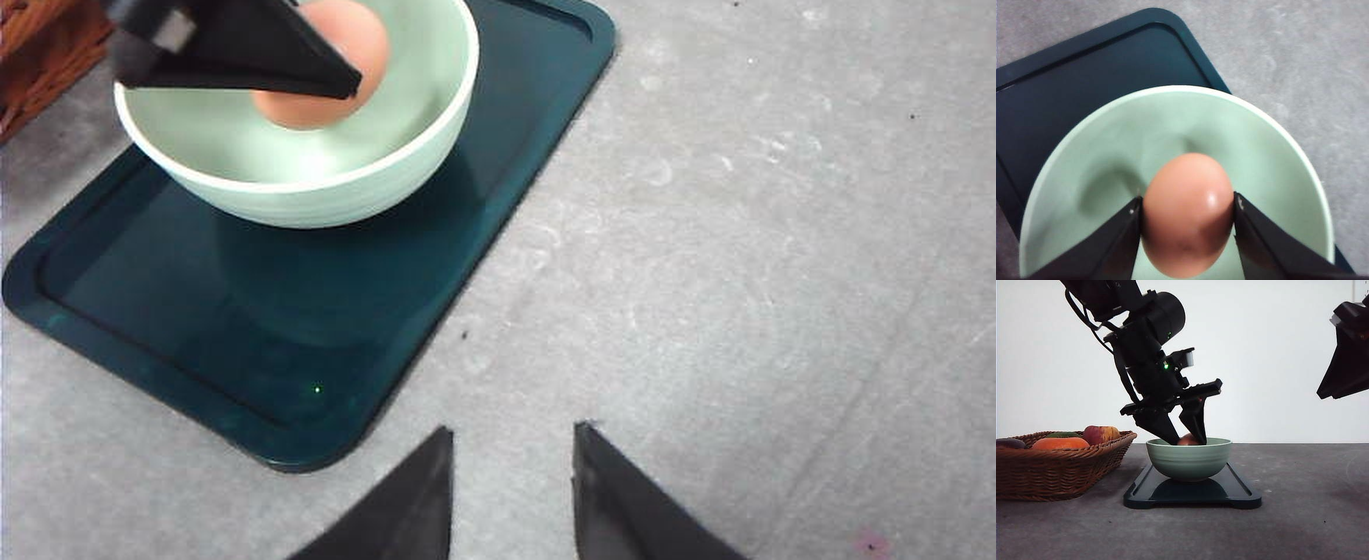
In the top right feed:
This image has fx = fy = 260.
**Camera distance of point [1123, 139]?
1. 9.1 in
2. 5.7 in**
2

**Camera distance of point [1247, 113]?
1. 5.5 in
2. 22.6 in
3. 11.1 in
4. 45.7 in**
1

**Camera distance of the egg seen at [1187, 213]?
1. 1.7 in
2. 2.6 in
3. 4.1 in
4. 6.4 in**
3

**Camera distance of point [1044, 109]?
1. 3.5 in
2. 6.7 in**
2

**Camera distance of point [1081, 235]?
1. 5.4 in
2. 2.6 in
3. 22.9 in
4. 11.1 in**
1

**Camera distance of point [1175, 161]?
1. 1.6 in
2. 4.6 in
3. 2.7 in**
2

